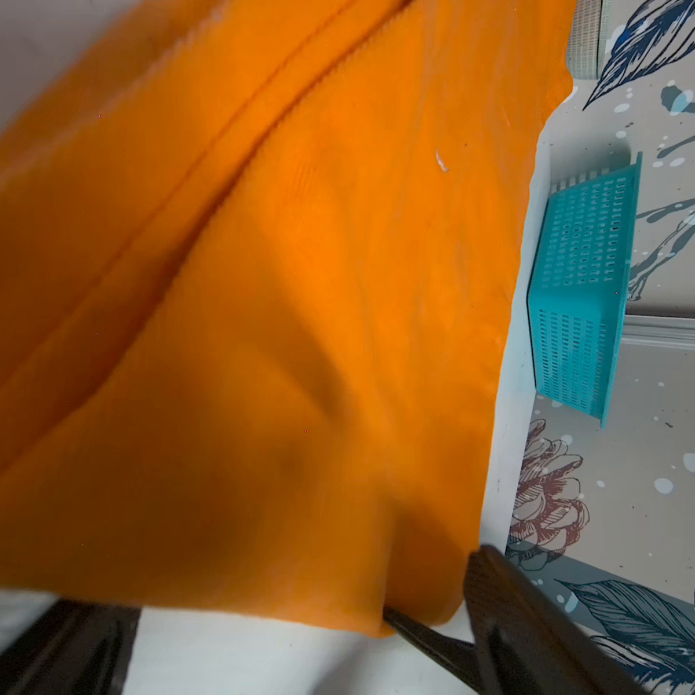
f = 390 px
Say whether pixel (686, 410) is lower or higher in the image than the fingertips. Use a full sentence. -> Pixel (686, 410) is higher in the image.
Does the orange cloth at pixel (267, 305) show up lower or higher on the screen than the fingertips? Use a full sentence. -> In the photo, the orange cloth at pixel (267, 305) appears higher than the fingertips.
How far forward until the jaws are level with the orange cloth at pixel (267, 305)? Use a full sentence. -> Measured along the approach axis, the fingertips are short of the orange cloth at pixel (267, 305) by 27 mm.
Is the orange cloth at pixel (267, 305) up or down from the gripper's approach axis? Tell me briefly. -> You'd move up.
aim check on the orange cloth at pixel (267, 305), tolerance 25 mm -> No.
